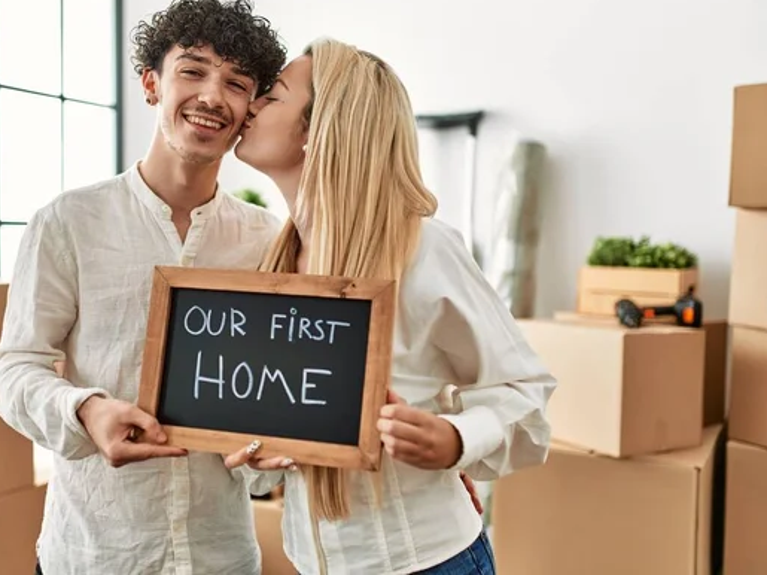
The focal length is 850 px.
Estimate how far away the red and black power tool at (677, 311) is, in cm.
217.2
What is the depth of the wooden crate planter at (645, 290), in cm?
241.8
